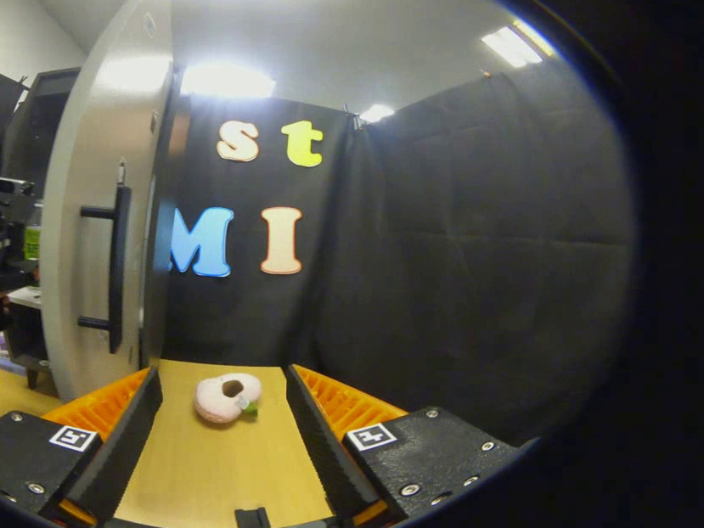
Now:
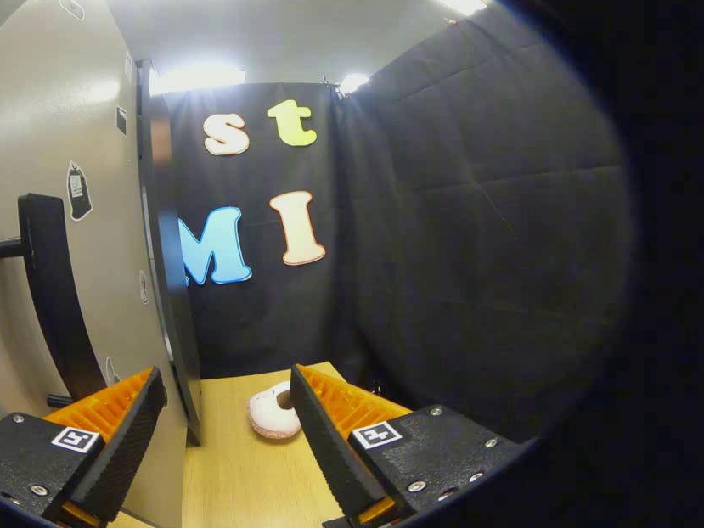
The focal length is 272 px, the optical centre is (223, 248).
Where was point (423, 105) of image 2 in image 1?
[425, 145]
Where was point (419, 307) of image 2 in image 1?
[380, 331]
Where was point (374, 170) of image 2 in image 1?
[366, 198]
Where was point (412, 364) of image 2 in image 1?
hidden
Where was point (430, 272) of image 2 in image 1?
[397, 298]
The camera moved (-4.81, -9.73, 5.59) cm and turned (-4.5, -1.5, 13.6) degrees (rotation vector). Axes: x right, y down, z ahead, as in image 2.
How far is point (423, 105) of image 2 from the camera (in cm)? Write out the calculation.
In image 1: (425, 145)
Lens distortion: too large to triangulate
Depth by eye ≈ 60.6 cm
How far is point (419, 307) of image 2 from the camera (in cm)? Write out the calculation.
In image 1: (380, 331)
Lens distortion: too large to triangulate
Depth by eye ≈ 68.2 cm
